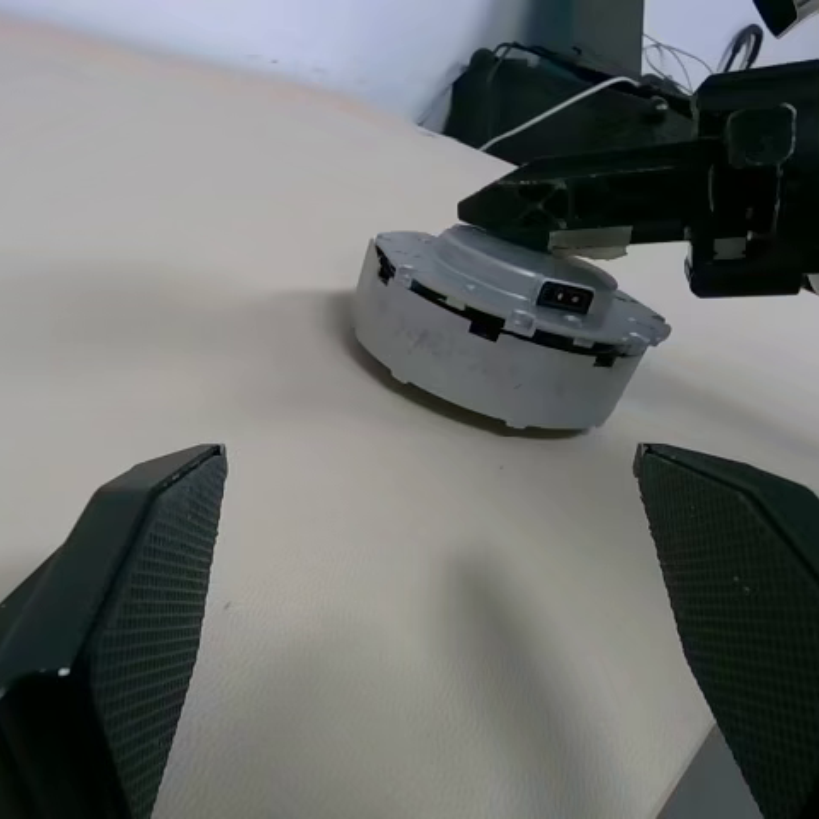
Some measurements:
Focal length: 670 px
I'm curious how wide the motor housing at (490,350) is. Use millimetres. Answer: ~51 millimetres
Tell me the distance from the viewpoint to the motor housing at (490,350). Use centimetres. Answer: ~19.4 centimetres
